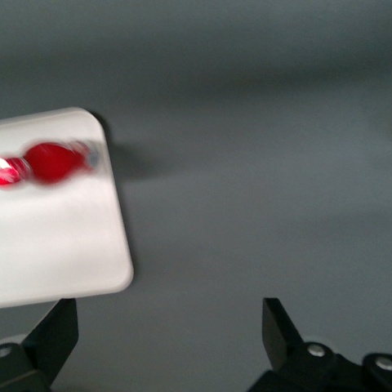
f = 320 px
Prompt: Judging by depth only, is the bottle located at <51, 162> nearer to the viewer than pixel <286, 231>?
Response: Yes

Prompt: Depth to the tray located at <19, 245>, please. I need it in meters. Leave out the unit.
Response: 0.447

Prompt: How much distance separates the camera from pixel <144, 144>? I need it in meters. Leave out the unit.
Response: 0.427

Prompt: For this image, determine the depth of pixel <127, 95>. I need it in meters. Leave out the unit.
Response: 0.415

Prompt: Need depth of pixel <227, 175> from the camera. I need it in meters. Leave out the unit.
Response: 0.437

